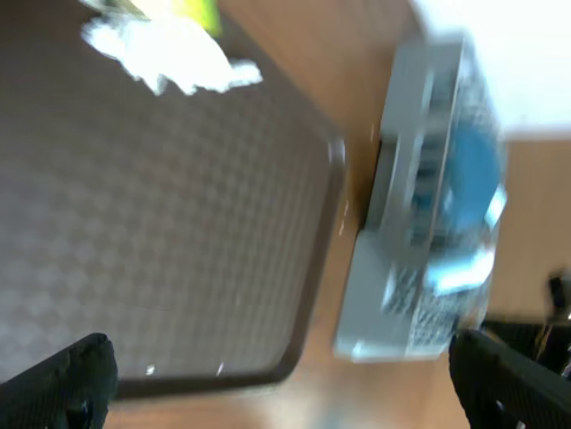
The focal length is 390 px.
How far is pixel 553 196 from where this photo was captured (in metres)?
0.893

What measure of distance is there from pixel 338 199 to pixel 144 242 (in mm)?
284

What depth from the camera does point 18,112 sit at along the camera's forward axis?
210 millimetres

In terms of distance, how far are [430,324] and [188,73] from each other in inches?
17.53

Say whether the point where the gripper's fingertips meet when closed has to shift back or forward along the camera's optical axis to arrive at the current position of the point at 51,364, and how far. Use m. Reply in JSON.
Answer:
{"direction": "back", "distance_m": 0.022}

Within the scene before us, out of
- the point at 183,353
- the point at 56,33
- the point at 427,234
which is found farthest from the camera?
the point at 427,234

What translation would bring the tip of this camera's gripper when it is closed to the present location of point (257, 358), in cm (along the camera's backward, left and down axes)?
(-30.9, 2.7, 11.6)

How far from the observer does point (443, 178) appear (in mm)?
516

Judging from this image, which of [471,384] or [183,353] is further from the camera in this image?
[183,353]

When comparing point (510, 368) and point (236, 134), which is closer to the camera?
point (510, 368)

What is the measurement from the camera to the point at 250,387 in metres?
0.390

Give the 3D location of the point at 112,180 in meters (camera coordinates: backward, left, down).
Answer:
(-0.258, 0.117, -0.023)

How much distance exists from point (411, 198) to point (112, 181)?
396 mm

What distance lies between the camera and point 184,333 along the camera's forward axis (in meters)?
0.322

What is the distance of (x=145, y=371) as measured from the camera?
0.295 m

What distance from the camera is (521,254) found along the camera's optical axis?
89.8 cm

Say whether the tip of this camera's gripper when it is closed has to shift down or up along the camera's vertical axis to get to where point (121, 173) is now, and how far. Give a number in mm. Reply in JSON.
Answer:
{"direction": "up", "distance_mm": 62}

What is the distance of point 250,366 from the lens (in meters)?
0.396

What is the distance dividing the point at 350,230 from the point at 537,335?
10.45 inches

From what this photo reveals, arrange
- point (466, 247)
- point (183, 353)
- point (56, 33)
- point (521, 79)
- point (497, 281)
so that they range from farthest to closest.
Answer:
point (497, 281) > point (521, 79) > point (466, 247) > point (183, 353) > point (56, 33)

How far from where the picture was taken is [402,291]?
0.502 meters

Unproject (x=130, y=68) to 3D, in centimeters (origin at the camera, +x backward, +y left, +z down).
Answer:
(-25.9, 10.5, -9.9)

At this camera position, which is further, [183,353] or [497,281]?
[497,281]

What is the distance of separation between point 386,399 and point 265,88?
61.8 cm

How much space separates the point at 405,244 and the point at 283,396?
0.805ft

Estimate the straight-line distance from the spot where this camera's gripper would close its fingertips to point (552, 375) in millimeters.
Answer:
57

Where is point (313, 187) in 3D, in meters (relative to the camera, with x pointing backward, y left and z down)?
(-0.455, -0.033, -0.031)
